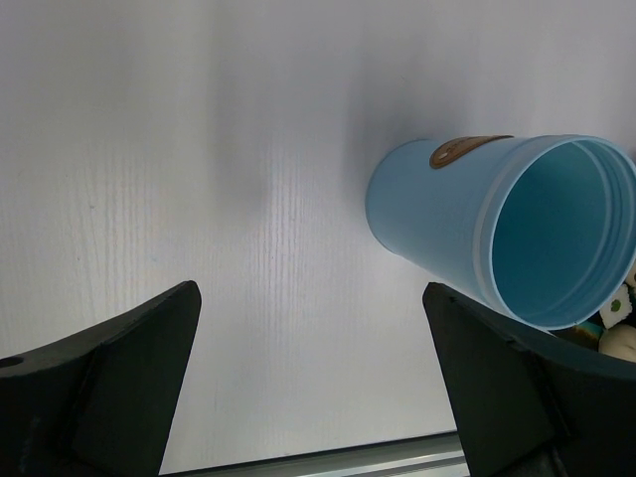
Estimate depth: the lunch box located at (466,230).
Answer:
Somewhere near 21.0 cm.
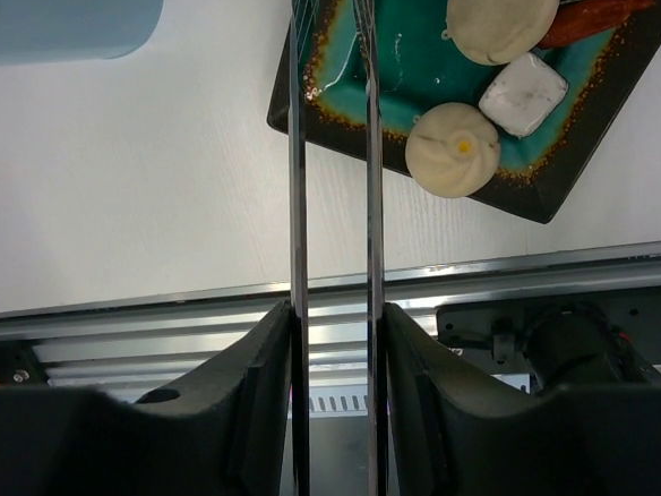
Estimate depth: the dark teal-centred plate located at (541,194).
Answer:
Somewhere near 29.6 cm.
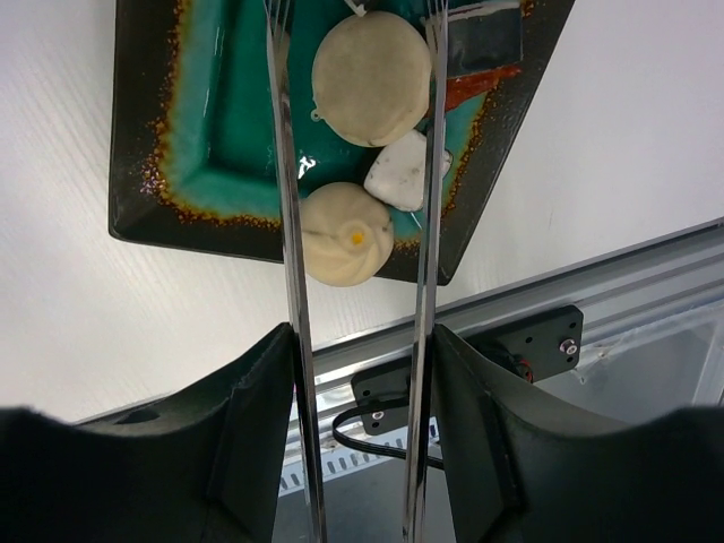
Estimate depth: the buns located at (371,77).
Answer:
Somewhere near 20.0 cm.
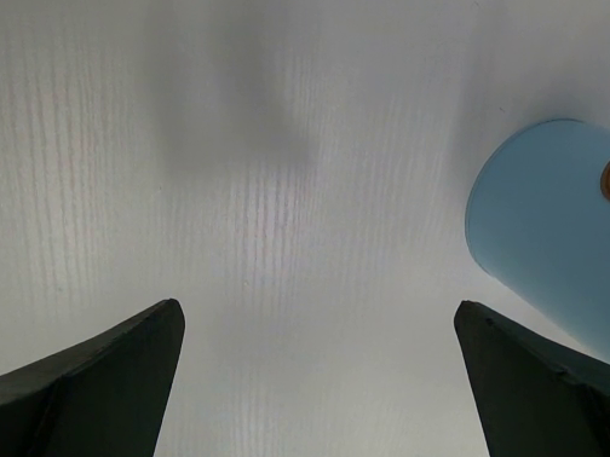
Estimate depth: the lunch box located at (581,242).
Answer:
Somewhere near 19.4 cm.
